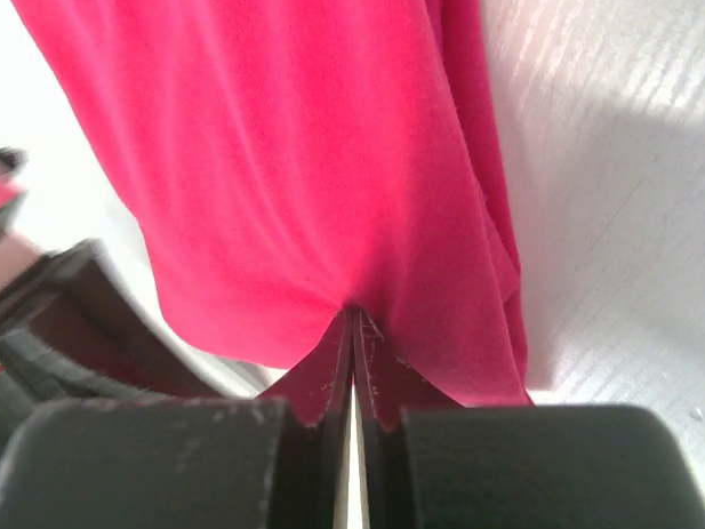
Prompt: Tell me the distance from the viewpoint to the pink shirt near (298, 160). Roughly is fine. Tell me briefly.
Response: The estimated depth of the pink shirt near (298, 160) from the camera is 0.13 m.

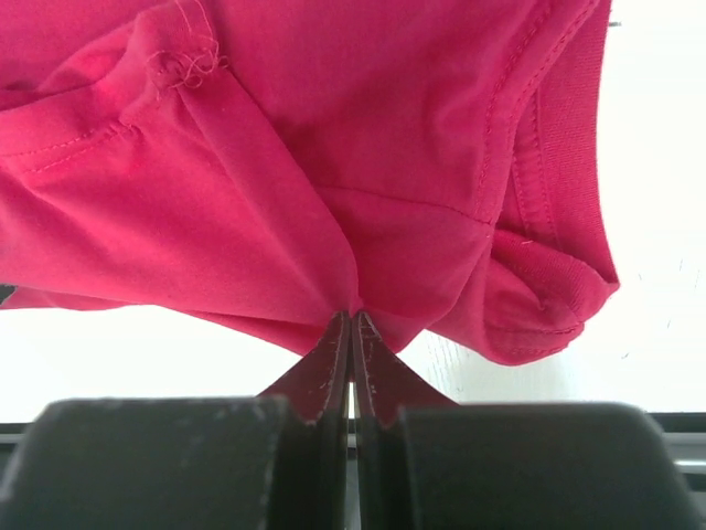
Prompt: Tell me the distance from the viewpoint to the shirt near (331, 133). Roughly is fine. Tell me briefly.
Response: The estimated depth of the shirt near (331, 133) from the camera is 0.17 m.

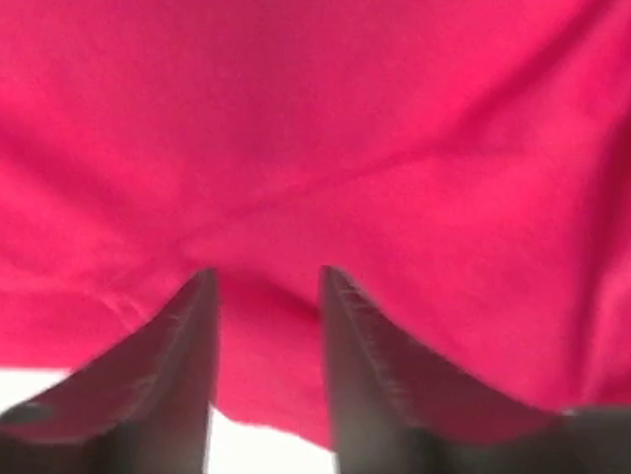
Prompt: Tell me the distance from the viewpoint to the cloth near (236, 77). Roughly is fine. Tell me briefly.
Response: The estimated depth of the cloth near (236, 77) from the camera is 0.18 m.

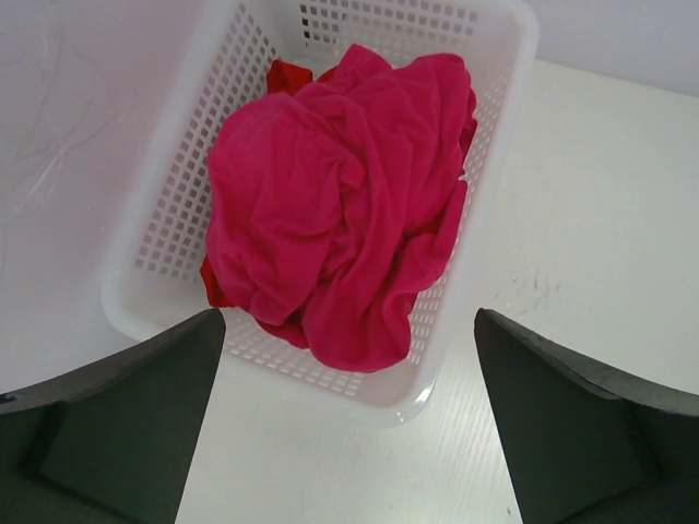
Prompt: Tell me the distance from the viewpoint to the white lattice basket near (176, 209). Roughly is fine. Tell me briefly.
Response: The estimated depth of the white lattice basket near (176, 209) from the camera is 0.37 m.

